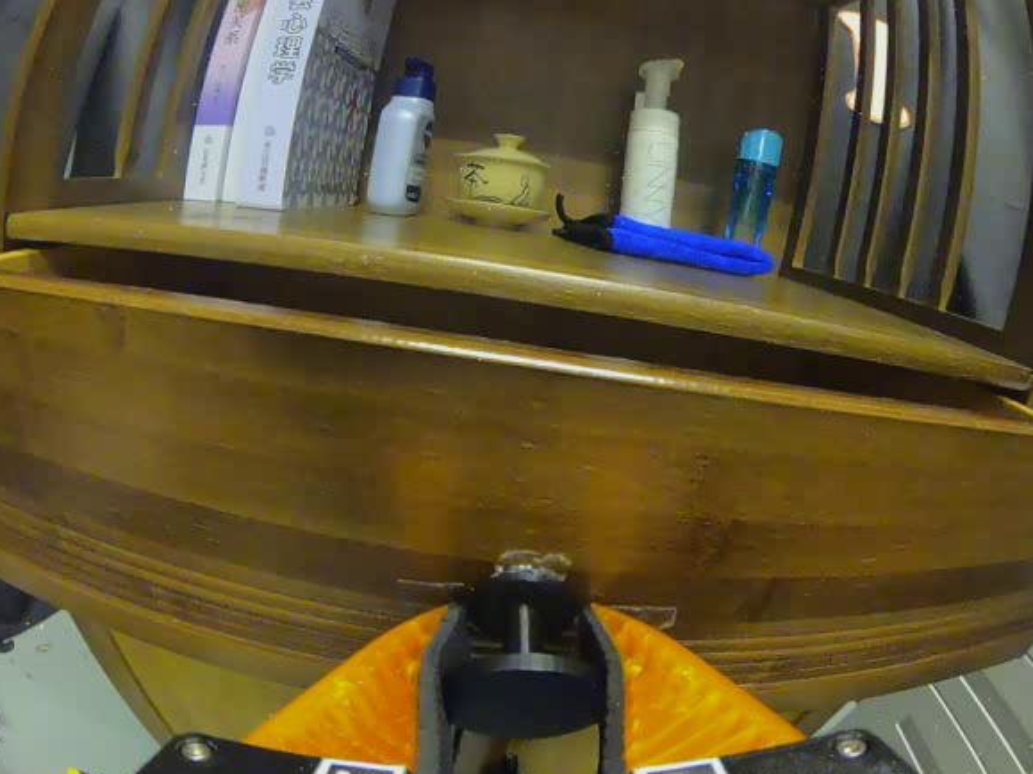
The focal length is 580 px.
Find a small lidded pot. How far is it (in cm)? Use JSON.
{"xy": [502, 179], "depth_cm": 40.3}
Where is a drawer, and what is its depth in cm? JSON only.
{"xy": [470, 461], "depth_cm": 13.4}
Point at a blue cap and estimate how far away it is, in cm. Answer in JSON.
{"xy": [416, 81], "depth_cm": 36.8}
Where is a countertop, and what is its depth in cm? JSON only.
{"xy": [505, 268], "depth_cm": 22.0}
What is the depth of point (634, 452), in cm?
13.3
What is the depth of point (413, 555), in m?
0.143
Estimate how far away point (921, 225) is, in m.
0.334
